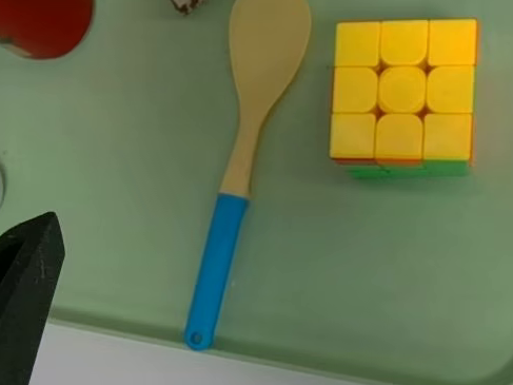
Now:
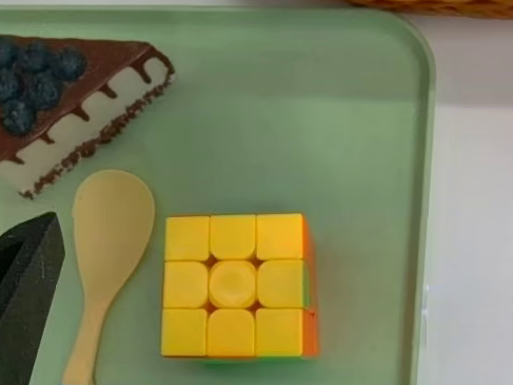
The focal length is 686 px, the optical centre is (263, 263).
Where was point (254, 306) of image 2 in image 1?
[423, 111]
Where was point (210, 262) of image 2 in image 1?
[380, 68]
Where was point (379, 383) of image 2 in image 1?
out of view
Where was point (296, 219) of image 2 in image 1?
[469, 25]
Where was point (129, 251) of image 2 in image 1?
[285, 65]
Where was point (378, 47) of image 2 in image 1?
out of view
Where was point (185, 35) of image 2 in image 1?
out of view
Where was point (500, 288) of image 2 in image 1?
out of view
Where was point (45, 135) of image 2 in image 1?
out of view
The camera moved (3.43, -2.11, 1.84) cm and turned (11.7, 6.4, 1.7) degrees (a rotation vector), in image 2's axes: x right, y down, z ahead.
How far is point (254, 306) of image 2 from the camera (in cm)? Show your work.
In image 1: (423, 111)
Lens distortion: small
Corrected for the turn = (423, 111) rotated by (-11.7, -6.4, -1.7) degrees = (339, 252)
Parallax in x = 339 - 254 = 85 px
Pixels from centre = 339 - 263 = 76 px
Depth = (focal length · move right - pixels from centre · move ahead) / parallax = (686 · 3.43 - 76 · 1.84) / 85 = (2352.98 - 139.84) / 85 = 2213.14 / 85 = 26.0 cm
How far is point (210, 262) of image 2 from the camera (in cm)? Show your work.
In image 1: (380, 68)
Lens distortion: small
Corrected for the turn = (380, 68) rotated by (-11.7, -6.4, -1.7) degrees = (296, 212)
Parallax in x = 296 - 210 = 86 px
Pixels from centre = 296 - 263 = 33 px
Depth = (focal length · move right - pixels from centre · move ahead) / parallax = (686 · 3.43 - 33 · 1.84) / 86 = (2352.98 - 60.72) / 86 = 2292.26 / 86 = 26.7 cm
